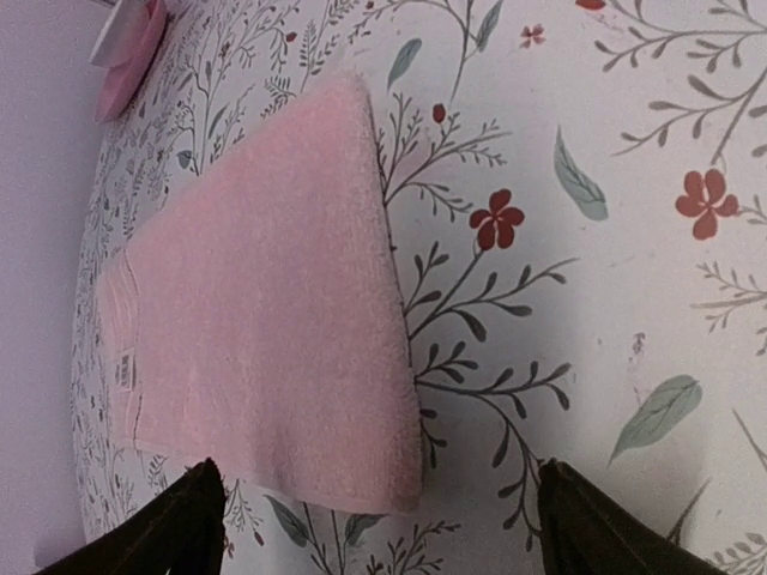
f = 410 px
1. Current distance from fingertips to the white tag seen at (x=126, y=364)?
289 mm.
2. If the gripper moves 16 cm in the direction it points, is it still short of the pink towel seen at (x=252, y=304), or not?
No.
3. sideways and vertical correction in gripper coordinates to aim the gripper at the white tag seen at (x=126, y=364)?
Left 212 mm / down 100 mm.
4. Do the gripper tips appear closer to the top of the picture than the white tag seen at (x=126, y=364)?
No.
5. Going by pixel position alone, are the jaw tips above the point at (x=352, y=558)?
Yes.
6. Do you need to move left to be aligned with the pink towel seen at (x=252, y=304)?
Yes.
